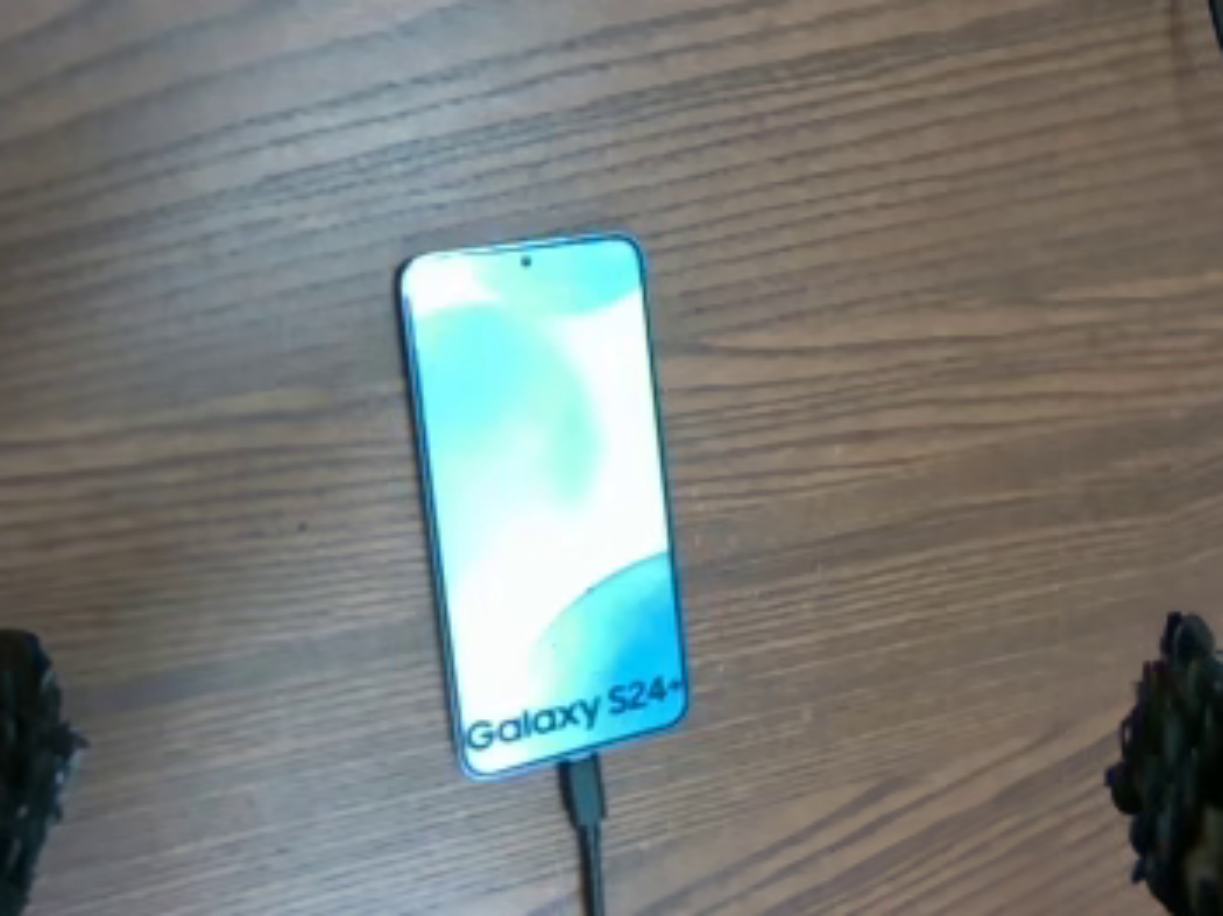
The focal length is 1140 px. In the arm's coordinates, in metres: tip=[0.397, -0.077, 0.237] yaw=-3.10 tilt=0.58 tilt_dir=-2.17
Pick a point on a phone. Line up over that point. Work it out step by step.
Phone: at (522, 312)
Where the gripper would land: (295, 408)
Gap right in the picture ≈ 0.064 m
Gap up in the picture ≈ 0.028 m
Picture right, in the arm's axes = (cos(yaw), sin(yaw)) = (cos(-3.10), sin(-3.10)) = (-0.999, -0.042)
Picture up, in the arm's axes = (-sin(yaw), cos(yaw)) = (0.042, -0.999)
Move = gap right · picture right + gap up · picture up = 0.064 · (-0.999, -0.042) + 0.028 · (0.042, -0.999) = (-0.063, -0.031) m
Target = tip + move = (0.397, -0.077) + (-0.063, -0.031) = (0.334, -0.108) m
Distance to move = √((-0.063)² + (-0.031)²) = 0.070 m
Already lined up (within 0.02 m)? 0.070 ≥ 0.02, so no
